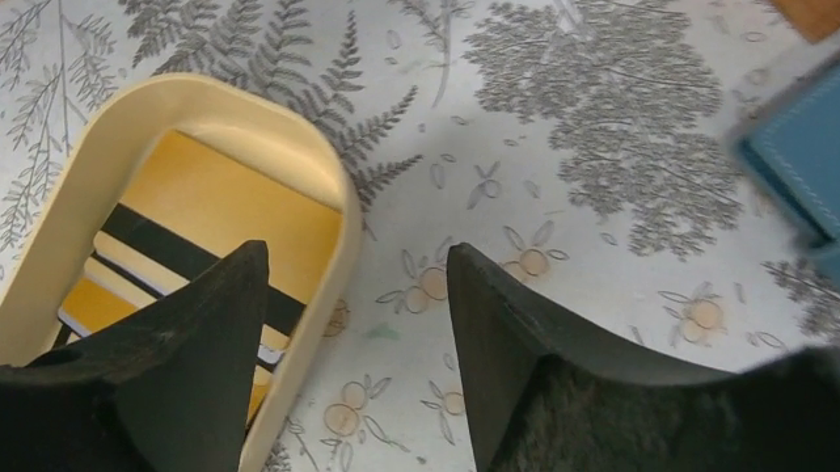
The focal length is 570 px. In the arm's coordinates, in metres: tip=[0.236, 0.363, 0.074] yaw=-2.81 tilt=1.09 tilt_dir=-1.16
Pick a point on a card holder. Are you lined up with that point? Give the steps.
Card holder: pixel (822, 152)
Where the gripper would land if lowered vertically: (384, 270)
Gap right in the picture ≈ 0.143 m
Gap up in the picture ≈ 0.033 m
Picture right, in the arm's axes = (cos(yaw), sin(yaw)) = (cos(-2.81), sin(-2.81)) = (-0.946, -0.326)
Picture up, in the arm's axes = (-sin(yaw), cos(yaw)) = (0.326, -0.946)
Move = gap right * picture right + gap up * picture up = 0.143 * (-0.946, -0.326) + 0.033 * (0.326, -0.946) = (-0.125, -0.078) m
Target = tip + move = (0.236, 0.363) + (-0.125, -0.078) = (0.111, 0.285) m
Length of the move = sqrt((-0.125)^2 + (-0.078)^2) = 0.147 m
Lined up (within 0.02 m)? 0.147 >= 0.02, so no
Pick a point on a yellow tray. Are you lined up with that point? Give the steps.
Yellow tray: pixel (178, 105)
Where the gripper would land if lowered vertically: (384, 270)
Gap right in the picture ≈ -0.075 m
Gap up in the picture ≈ 0.062 m
Picture right, in the arm's axes = (cos(yaw), sin(yaw)) = (cos(-2.81), sin(-2.81)) = (-0.946, -0.326)
Picture up, in the arm's axes = (-sin(yaw), cos(yaw)) = (0.326, -0.946)
Move = gap right * picture right + gap up * picture up = -0.075 * (-0.946, -0.326) + 0.062 * (0.326, -0.946) = (0.091, -0.034) m
Target = tip + move = (0.236, 0.363) + (0.091, -0.034) = (0.327, 0.329) m
Length of the move = sqrt(0.091^2 + (-0.034)^2) = 0.097 m
Lined up (within 0.02 m)? 0.097 >= 0.02, so no
